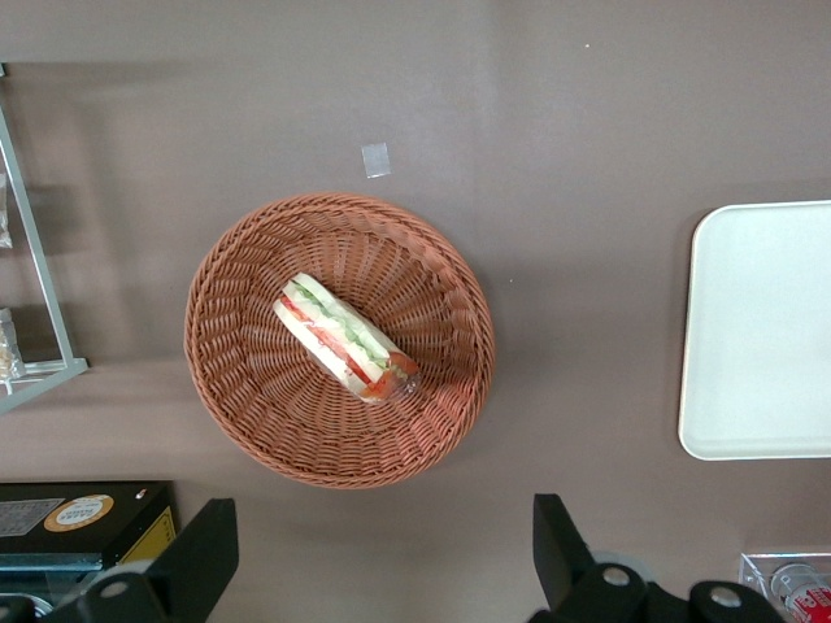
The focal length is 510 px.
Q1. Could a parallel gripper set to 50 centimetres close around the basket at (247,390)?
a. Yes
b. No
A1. a. Yes

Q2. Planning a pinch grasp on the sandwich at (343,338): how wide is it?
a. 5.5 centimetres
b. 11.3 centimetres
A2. a. 5.5 centimetres

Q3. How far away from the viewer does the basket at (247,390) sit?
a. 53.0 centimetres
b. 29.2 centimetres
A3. a. 53.0 centimetres

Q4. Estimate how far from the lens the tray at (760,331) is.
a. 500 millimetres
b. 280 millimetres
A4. a. 500 millimetres

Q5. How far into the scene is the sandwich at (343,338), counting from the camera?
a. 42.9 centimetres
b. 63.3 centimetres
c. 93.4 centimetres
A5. a. 42.9 centimetres

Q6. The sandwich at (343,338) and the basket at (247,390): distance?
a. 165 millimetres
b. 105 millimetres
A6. a. 165 millimetres

